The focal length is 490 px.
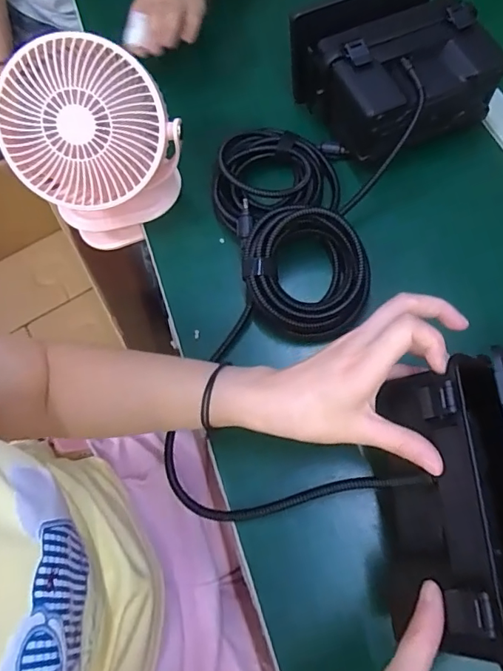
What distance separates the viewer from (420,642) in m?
0.298

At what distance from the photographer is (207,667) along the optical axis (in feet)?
1.750

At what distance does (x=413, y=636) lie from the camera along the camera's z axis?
300 mm

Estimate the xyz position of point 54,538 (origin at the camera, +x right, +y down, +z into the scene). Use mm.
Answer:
(-98, 97, 290)

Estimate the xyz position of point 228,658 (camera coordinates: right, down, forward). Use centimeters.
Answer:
(-1.3, 29.4, 53.8)

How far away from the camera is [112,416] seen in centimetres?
40.3

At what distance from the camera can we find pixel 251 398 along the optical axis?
0.358 m

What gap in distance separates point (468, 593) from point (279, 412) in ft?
0.488

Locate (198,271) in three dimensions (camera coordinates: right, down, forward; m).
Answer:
(-0.047, -0.077, 0.500)

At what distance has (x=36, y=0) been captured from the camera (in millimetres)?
889

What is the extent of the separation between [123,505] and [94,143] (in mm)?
333

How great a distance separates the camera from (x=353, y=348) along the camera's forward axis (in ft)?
1.084

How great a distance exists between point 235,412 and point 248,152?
0.285 m

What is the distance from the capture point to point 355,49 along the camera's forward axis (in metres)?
0.416

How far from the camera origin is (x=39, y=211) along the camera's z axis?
4.001 ft

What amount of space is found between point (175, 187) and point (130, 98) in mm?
108
